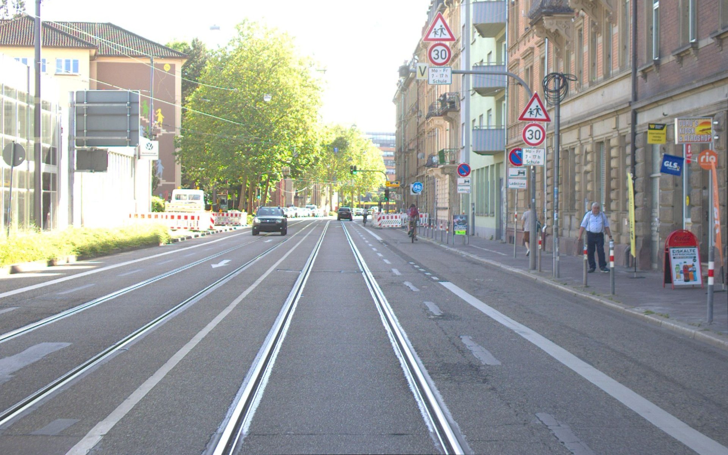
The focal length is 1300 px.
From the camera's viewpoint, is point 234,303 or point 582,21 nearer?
point 234,303

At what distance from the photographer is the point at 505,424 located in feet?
30.5

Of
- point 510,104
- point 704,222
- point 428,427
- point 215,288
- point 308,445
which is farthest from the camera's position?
point 510,104

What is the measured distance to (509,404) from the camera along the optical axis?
10202 mm

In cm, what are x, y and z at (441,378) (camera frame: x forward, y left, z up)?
(1179, -72, -140)

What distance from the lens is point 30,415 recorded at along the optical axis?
368 inches

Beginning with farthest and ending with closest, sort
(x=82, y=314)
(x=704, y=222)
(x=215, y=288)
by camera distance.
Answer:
(x=704, y=222)
(x=215, y=288)
(x=82, y=314)

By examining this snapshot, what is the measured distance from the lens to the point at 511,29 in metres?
58.4

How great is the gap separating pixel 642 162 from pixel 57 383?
77.8ft

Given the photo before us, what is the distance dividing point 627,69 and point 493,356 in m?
22.7

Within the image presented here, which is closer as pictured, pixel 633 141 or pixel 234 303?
pixel 234 303

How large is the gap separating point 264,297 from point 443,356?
860cm

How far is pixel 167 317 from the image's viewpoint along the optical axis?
1758 centimetres

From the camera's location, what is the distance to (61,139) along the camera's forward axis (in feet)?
189

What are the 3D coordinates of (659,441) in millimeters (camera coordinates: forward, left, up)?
(8812, -2023, -1474)

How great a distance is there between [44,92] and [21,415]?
150 ft

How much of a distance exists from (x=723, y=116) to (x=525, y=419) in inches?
701

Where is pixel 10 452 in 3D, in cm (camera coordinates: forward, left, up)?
(781, 211, -137)

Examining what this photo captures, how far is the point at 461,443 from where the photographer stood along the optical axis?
8.47m

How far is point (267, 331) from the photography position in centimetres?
1587

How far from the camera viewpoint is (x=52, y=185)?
175ft

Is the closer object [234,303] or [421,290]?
[234,303]

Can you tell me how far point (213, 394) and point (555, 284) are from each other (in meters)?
17.8
